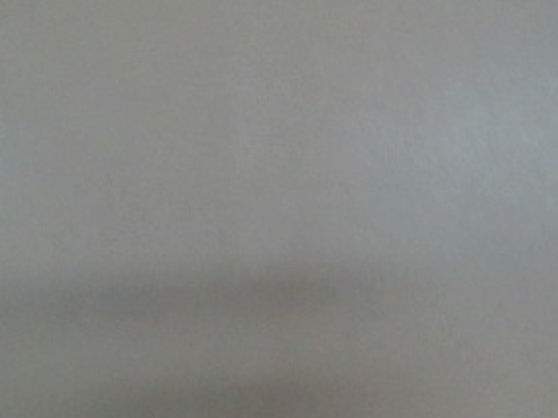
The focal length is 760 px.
depth to the surface at (503, 167): 19.1 inches
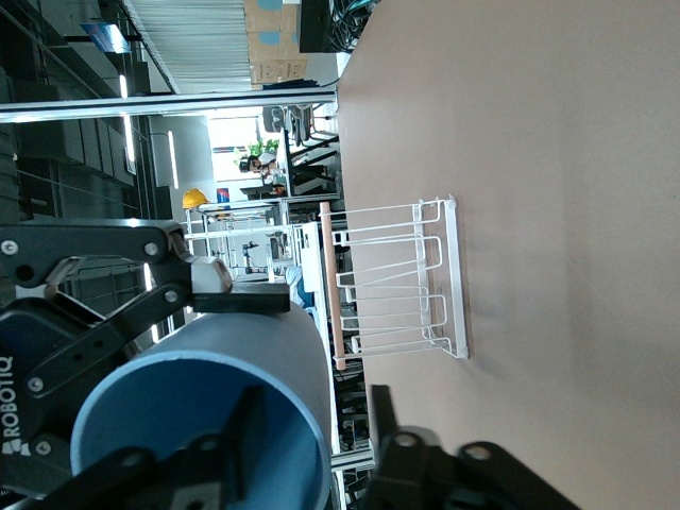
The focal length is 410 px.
depth to the surface at (584, 315): 14.4 inches
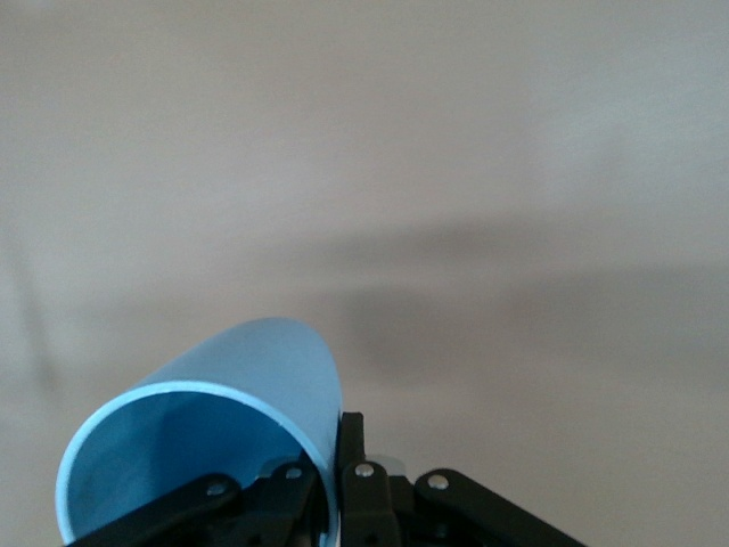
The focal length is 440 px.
depth to the surface at (170, 197): 17.6 inches
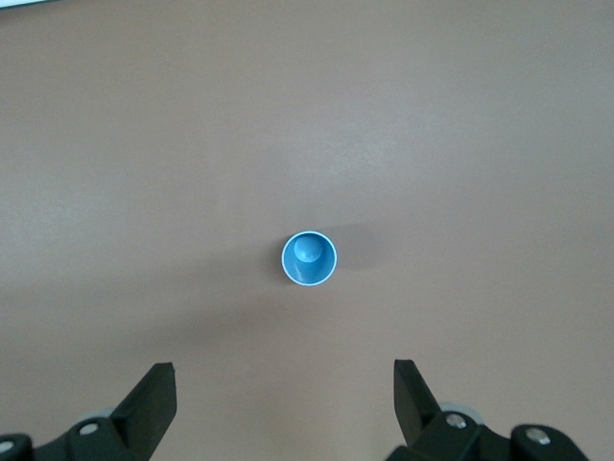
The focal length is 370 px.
depth to the surface at (458, 233): 24.6 inches
